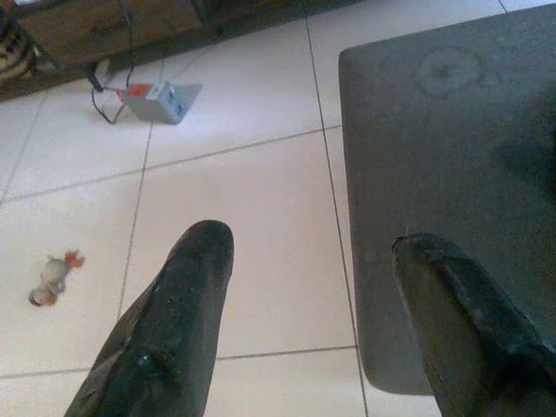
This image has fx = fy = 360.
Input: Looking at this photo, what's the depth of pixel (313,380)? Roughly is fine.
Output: Roughly 71 centimeters from the viewpoint.
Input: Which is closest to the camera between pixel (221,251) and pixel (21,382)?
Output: Pixel (221,251), I think.
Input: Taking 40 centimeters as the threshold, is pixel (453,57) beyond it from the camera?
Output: yes
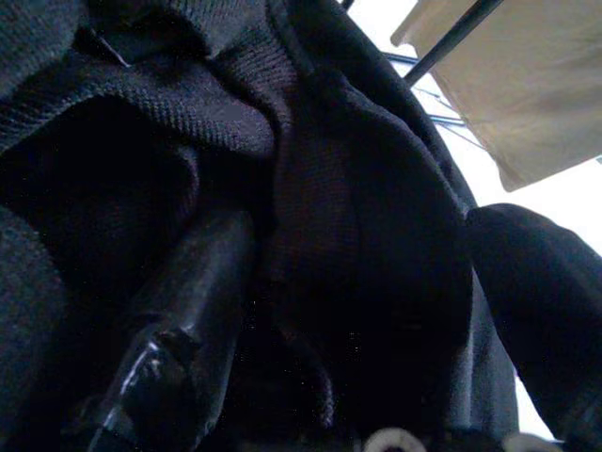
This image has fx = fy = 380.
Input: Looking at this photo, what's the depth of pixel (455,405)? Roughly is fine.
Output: Roughly 8 centimeters from the viewpoint.
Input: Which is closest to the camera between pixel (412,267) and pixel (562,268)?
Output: Pixel (562,268), I think.
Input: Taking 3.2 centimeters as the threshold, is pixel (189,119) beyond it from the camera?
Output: yes
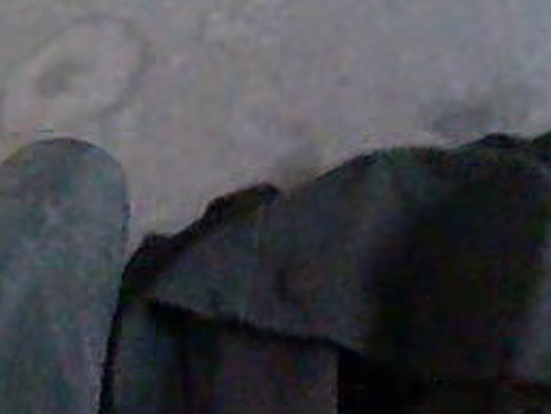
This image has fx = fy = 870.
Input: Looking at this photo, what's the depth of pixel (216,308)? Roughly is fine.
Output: Roughly 23 centimeters from the viewpoint.
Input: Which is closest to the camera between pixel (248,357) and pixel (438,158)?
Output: Pixel (248,357), I think.
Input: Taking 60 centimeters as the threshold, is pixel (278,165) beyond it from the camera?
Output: no
